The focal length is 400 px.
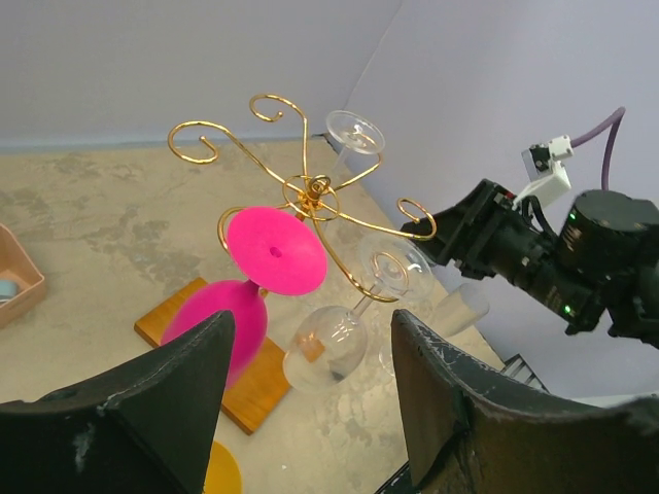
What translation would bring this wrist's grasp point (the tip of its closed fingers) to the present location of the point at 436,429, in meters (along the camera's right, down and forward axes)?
(0.031, 0.015, -0.060)

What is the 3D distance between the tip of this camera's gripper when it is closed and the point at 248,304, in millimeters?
175

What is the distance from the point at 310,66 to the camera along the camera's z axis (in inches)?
34.51

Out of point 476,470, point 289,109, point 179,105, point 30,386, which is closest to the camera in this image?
point 476,470

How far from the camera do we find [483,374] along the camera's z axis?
8.8 cm

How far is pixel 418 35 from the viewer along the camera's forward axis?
0.870m

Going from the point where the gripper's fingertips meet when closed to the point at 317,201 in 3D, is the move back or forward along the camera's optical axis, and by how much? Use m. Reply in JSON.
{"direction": "forward", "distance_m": 0.216}

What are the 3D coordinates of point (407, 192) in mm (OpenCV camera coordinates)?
(177, -140, 978)

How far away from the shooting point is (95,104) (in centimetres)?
66.4

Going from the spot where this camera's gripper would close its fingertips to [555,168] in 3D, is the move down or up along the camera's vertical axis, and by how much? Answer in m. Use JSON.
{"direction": "up", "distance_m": 0.106}

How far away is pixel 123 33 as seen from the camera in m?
0.604

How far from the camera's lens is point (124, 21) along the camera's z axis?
590 millimetres

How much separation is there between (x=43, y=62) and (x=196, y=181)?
28.2cm

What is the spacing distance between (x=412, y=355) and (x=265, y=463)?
0.479 m

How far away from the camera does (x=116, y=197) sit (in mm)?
655

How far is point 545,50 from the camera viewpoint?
709mm

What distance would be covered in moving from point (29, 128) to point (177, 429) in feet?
2.442

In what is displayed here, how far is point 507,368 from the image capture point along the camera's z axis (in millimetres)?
835

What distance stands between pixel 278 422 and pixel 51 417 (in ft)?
1.787

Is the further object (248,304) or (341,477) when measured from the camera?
(341,477)

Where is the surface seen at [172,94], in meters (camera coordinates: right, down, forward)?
(-0.300, -0.289, 0.735)

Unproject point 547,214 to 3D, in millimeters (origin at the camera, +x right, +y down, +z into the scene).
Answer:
(405, -69, 759)

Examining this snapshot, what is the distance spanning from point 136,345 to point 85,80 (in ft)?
1.400

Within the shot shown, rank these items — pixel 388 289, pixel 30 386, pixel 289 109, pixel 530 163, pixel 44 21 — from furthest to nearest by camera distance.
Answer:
pixel 289 109, pixel 44 21, pixel 30 386, pixel 530 163, pixel 388 289

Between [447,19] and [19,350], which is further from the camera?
[447,19]

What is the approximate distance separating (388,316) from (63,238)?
1.809 ft

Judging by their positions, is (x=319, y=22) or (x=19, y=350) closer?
(x=19, y=350)
